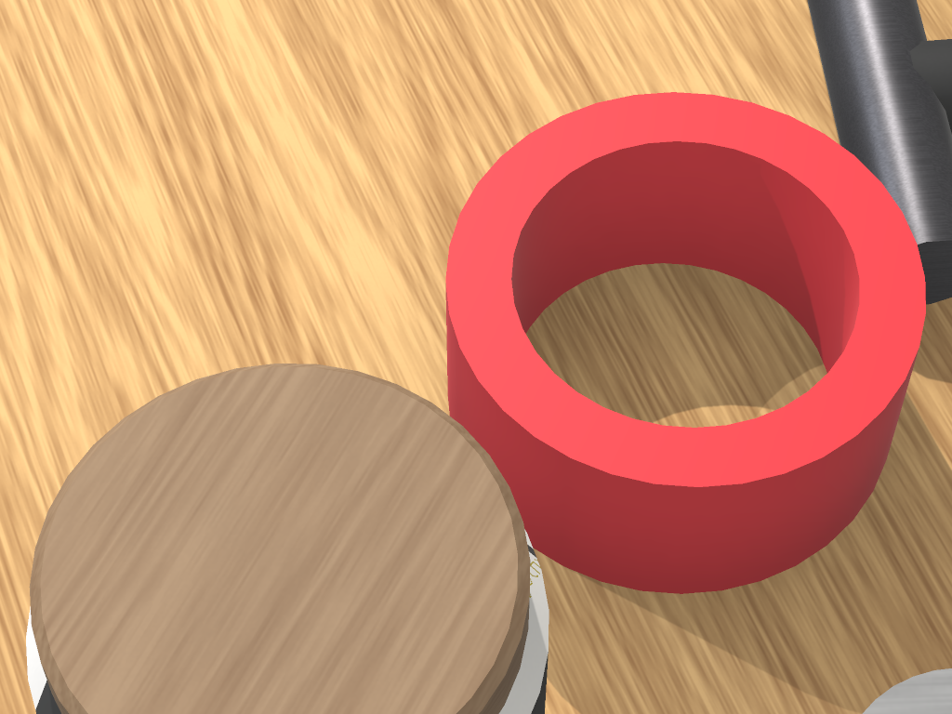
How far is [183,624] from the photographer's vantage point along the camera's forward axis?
0.37 metres

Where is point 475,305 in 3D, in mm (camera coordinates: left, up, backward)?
(0, 11, -508)

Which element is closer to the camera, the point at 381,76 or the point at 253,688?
the point at 253,688

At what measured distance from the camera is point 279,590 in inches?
14.52

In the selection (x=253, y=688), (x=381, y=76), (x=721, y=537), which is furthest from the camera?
(x=381, y=76)

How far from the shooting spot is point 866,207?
52.2cm

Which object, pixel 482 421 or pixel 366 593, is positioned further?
pixel 482 421

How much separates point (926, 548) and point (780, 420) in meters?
0.06

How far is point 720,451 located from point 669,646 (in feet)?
0.17

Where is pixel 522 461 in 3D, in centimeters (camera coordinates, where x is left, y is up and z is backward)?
(-1.0, -2.2, -50.3)

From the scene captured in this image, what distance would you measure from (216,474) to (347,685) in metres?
0.04

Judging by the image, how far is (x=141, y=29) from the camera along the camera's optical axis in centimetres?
61.3

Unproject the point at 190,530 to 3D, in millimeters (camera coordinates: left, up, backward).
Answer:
(46, -28, -375)

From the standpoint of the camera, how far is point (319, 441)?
384mm

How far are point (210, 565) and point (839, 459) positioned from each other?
0.17 metres

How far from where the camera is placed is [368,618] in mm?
366

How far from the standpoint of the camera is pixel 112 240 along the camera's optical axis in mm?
577

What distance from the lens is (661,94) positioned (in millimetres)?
540

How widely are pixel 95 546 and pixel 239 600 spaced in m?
0.03

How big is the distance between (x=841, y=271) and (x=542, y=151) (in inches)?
2.86

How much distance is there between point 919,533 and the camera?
53.2 cm

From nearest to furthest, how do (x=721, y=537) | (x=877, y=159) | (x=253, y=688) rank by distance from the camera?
1. (x=253, y=688)
2. (x=721, y=537)
3. (x=877, y=159)

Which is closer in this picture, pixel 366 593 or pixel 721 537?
pixel 366 593
